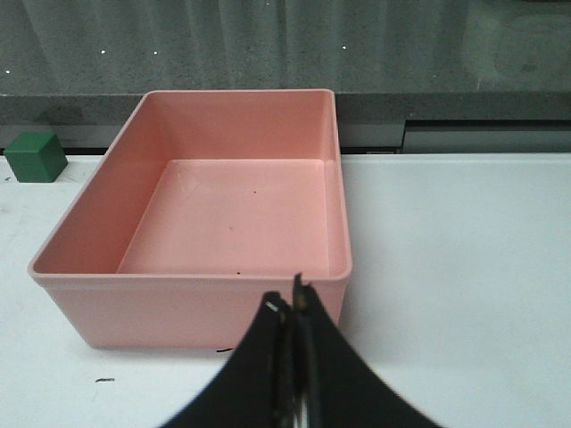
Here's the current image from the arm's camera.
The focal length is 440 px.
Q: Checking: how far is the spot at pixel (83, 259) from my camera right now?
A: The z-distance from the camera to the spot at pixel (83, 259) is 39.2 cm.
Q: Figure out whether the spot at pixel (98, 46) or the spot at pixel (441, 325) is nearer the camera.
A: Weighing the spot at pixel (441, 325) against the spot at pixel (98, 46) for camera distance, the nearer is the spot at pixel (441, 325).
Q: Find the distance between the spot at pixel (185, 111) and the camera.
A: Looking through the camera, the spot at pixel (185, 111) is about 56.9 cm away.
Q: Along the viewing direction, how far away is the spot at pixel (300, 142)?
A: Seen from the camera, the spot at pixel (300, 142) lies at a depth of 59.0 cm.
